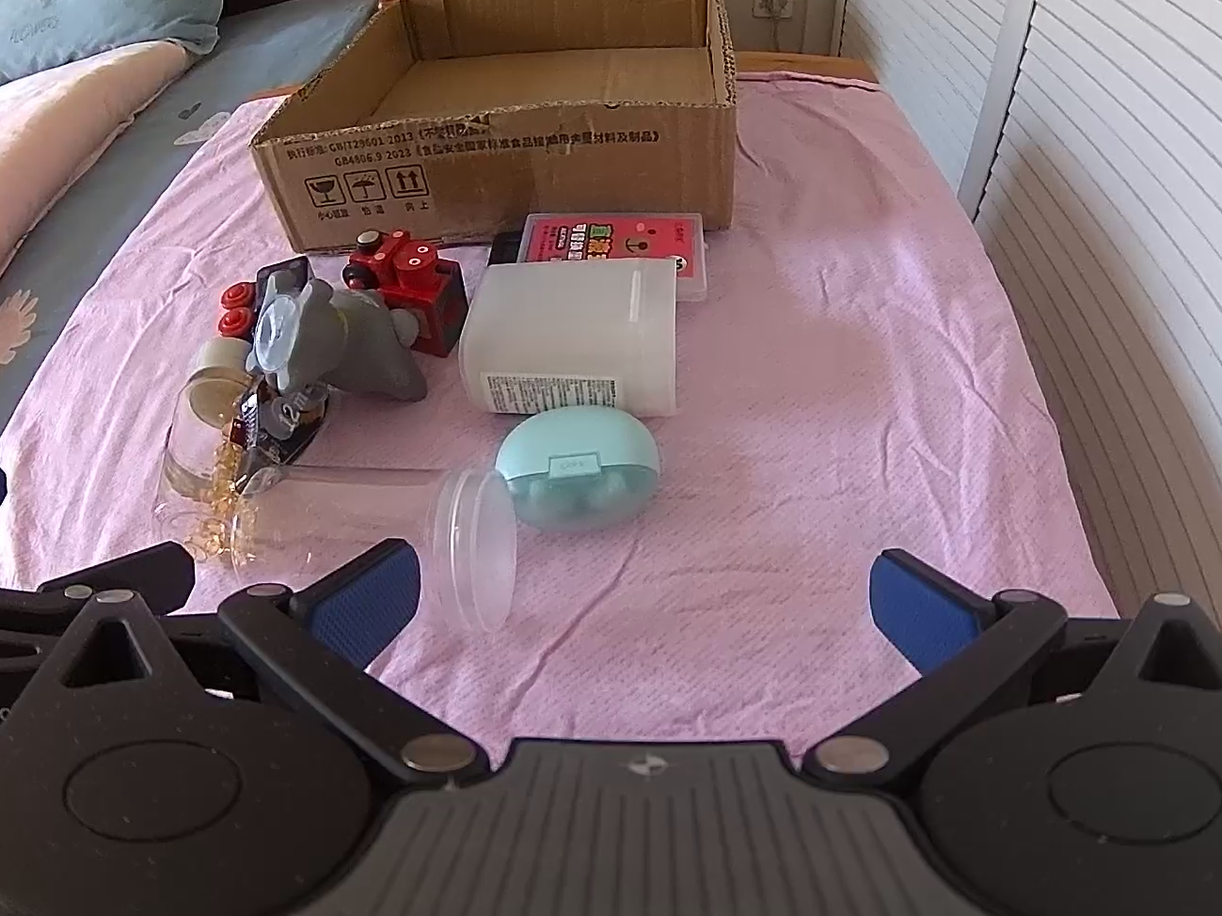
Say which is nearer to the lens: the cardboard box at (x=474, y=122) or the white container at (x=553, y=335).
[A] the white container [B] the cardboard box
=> A
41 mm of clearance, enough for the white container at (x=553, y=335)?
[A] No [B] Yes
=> A
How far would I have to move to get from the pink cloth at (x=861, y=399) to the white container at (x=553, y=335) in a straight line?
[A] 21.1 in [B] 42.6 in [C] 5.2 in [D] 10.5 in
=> C
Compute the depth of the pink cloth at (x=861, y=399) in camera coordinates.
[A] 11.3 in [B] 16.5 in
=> A
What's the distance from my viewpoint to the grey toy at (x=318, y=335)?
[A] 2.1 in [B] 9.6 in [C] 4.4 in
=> B
